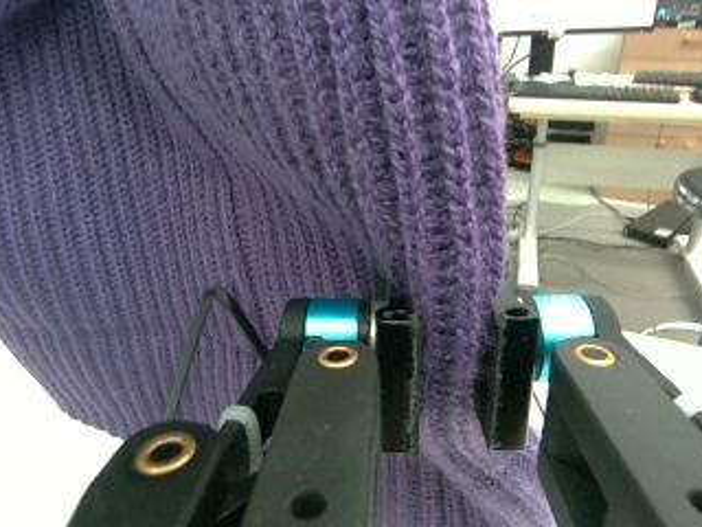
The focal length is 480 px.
### quick q: pixel 683,157 farther from cam than the knit at pixel 446,363?
[A] No
[B] Yes
B

### Along the viewing direction, how far away is pixel 442,62?
[A] 7 centimeters
[B] 16 centimeters
[C] 24 centimeters
[D] 11 centimeters
A

### Looking at this photo, what's the depth of pixel 400,174?
[A] 8 centimeters
[B] 5 centimeters
[C] 19 centimeters
[D] 12 centimeters
A

### Out of pixel 628,181 and pixel 393,271, which one is the farther away?
[A] pixel 393,271
[B] pixel 628,181
B

### Is the separation between pixel 657,207 and the camera under 100 centimeters?
[A] No
[B] Yes
A

### What's the distance between the knit at pixel 446,363 and pixel 683,157?
[A] 184 centimeters
[B] 39 centimeters
[C] 110 centimeters
[D] 66 centimeters
A

### More than 20 centimeters between the camera and pixel 371,132?
[A] Yes
[B] No
B

